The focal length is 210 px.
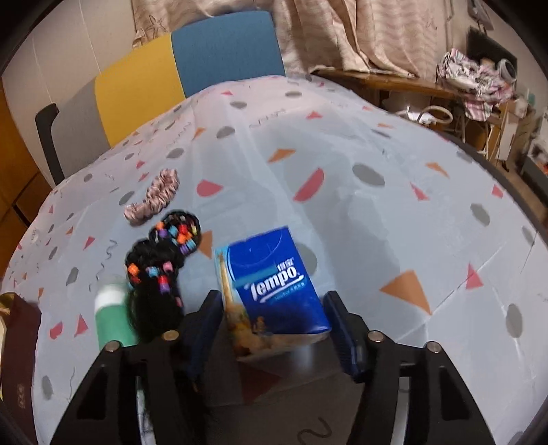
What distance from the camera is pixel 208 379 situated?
0.105 meters

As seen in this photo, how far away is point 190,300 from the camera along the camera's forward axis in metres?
0.141

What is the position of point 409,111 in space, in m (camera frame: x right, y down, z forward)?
(0.512, -0.476, 0.552)

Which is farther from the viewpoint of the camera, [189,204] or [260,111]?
[260,111]

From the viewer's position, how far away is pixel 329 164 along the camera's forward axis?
0.182 meters

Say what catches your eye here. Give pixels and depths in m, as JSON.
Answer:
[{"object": "green-and-white soft toy", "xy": [113, 315], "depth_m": 0.097}, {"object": "pink scrunchie", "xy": [154, 197], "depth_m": 0.213}, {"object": "blue Tempo tissue pack", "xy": [274, 284], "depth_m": 0.112}]

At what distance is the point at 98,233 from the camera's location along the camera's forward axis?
21.9cm

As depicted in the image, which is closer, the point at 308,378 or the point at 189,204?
the point at 308,378

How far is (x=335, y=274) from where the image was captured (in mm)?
134

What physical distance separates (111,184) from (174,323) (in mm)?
407

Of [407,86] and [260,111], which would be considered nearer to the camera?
[260,111]

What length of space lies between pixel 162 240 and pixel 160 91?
0.758 metres

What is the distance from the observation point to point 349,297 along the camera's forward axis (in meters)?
0.120

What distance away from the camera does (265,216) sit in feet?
0.575

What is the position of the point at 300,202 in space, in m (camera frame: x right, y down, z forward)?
(0.024, -0.031, 0.179)

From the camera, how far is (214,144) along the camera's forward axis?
0.247 metres

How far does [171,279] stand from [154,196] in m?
0.128

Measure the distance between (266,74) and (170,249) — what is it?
0.760 metres
